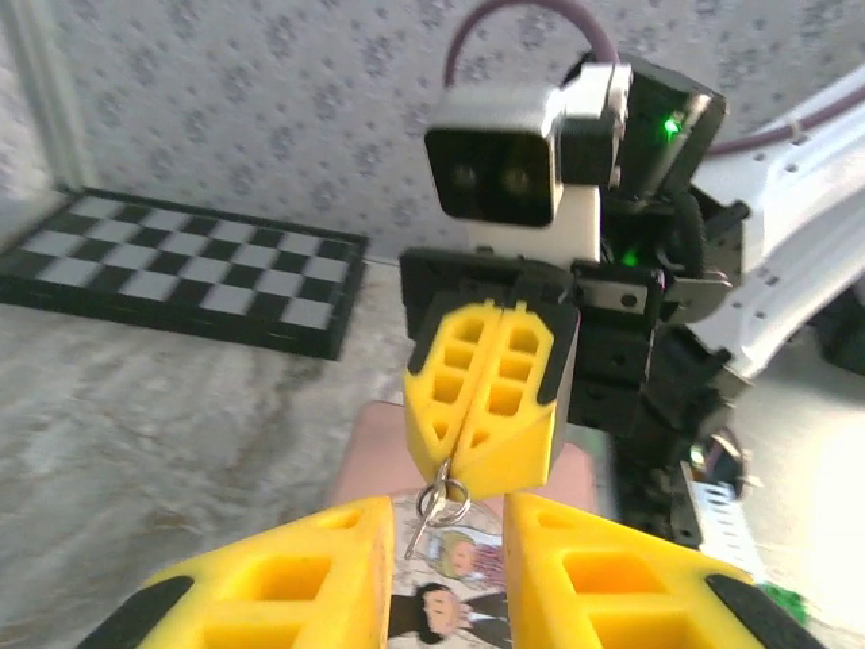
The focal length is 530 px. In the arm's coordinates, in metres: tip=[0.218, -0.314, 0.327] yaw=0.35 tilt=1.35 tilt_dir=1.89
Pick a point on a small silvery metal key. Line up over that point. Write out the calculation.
Small silvery metal key: pixel (434, 496)
Where the gripper would land: below the picture
Error right in the picture ≈ 0.003 m
Error up in the picture ≈ 0.037 m
Picture right, in the arm's axes = (cos(yaw), sin(yaw)) = (cos(0.35), sin(0.35)) = (0.939, 0.343)
Picture up, in the arm's axes = (-sin(yaw), cos(yaw)) = (-0.343, 0.939)
Move = error right * picture right + error up * picture up = 0.003 * (0.939, 0.343) + 0.037 * (-0.343, 0.939) = (-0.010, 0.036) m
Target = tip + move = (0.218, -0.314) + (-0.010, 0.036) = (0.208, -0.278) m
Distance to move = sqrt((-0.010)^2 + 0.036^2) = 0.037 m
Lined up to begin with (within 0.02 m)? 0.037 >= 0.02, so no
